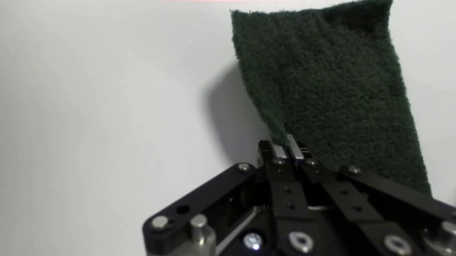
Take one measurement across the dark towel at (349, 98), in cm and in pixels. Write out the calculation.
Real size ≈ 9.9 cm
Endpoints: (260, 116), (405, 87)
Size in pixels = √((405 - 260)² + (116 - 87)²) = 148 px
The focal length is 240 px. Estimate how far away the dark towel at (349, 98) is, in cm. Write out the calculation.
Distance = focal length · real size / size in pixels = 240 · 9.9 / 148 = 16.1 cm
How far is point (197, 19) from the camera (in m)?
0.18
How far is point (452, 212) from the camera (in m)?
0.09
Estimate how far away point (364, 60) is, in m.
0.17
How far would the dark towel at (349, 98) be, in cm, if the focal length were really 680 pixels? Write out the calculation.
Distance = focal length · real size / size in pixels = 680 · 9.9 / 148 = 45.5 cm
